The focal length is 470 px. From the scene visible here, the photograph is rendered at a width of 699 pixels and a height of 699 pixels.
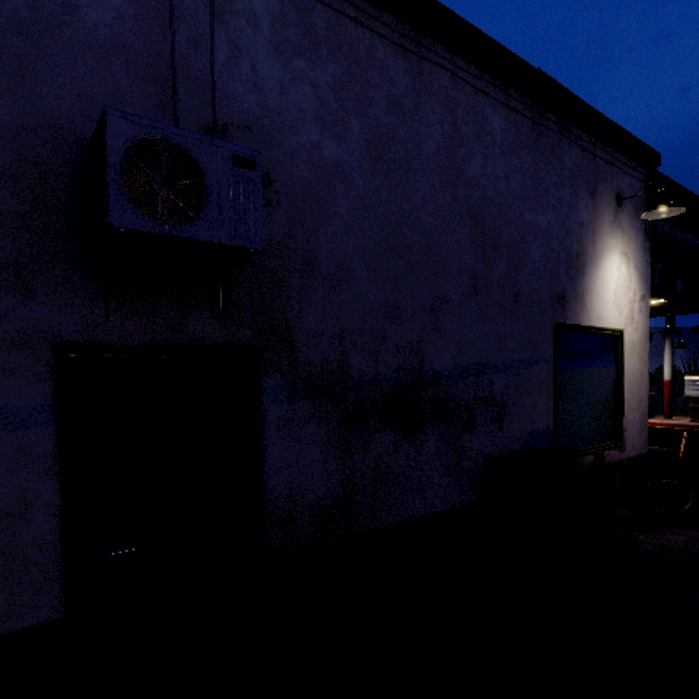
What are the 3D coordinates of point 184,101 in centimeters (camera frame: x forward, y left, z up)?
(285, 96, 143)

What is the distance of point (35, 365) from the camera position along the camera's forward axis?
230 centimetres

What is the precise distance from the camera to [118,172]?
221cm

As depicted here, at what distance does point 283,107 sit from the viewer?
326 centimetres

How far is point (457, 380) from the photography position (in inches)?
167

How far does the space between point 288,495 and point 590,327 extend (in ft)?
14.5

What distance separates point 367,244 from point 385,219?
0.30 m

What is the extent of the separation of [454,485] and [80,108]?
12.4 feet

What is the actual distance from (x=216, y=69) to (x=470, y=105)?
8.12ft

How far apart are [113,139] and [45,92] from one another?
1.90ft

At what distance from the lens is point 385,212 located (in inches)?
149

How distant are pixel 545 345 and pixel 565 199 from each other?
5.59 feet

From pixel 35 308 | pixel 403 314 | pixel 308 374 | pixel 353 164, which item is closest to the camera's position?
pixel 35 308

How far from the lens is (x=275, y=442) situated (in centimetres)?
308

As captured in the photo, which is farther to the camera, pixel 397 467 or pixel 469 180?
pixel 469 180

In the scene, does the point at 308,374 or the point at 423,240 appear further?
the point at 423,240

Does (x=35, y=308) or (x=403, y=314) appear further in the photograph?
(x=403, y=314)

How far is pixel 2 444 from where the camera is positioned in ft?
7.20

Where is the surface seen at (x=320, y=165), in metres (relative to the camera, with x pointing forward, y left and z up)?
(3.42, 0.20, 1.28)

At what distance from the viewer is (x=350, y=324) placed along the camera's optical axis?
11.6ft

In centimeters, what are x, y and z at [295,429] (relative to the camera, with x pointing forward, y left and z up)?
(318, 37, -56)

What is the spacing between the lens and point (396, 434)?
148 inches

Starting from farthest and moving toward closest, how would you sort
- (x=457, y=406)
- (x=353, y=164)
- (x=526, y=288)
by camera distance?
(x=526, y=288) > (x=457, y=406) > (x=353, y=164)
